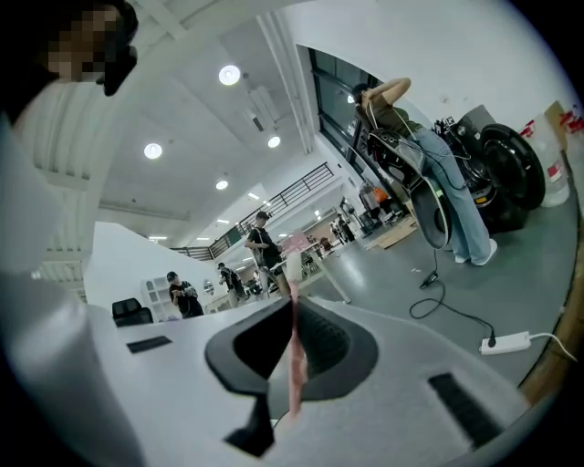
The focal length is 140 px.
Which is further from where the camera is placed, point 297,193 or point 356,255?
point 297,193

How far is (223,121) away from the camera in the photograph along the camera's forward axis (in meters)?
3.76

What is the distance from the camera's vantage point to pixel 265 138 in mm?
5108

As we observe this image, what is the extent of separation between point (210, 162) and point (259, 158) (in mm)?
2241

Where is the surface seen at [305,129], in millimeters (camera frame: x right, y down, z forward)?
(425, -3898, 4715)

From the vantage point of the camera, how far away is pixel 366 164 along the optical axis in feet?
11.78

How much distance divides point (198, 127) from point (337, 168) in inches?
211.79

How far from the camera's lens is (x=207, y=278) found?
4.40m

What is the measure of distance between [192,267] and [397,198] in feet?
22.19

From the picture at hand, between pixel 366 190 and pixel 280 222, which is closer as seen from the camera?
pixel 366 190

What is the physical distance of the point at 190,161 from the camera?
4.33 metres

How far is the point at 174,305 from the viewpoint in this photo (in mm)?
1678

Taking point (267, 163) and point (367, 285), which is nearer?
point (367, 285)

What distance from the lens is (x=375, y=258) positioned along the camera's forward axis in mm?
2044

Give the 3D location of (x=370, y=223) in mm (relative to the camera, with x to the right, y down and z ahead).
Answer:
(2815, -177, 4664)

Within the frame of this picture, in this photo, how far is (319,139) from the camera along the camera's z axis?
4.87m

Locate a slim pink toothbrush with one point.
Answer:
(296, 368)

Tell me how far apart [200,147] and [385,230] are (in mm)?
6773
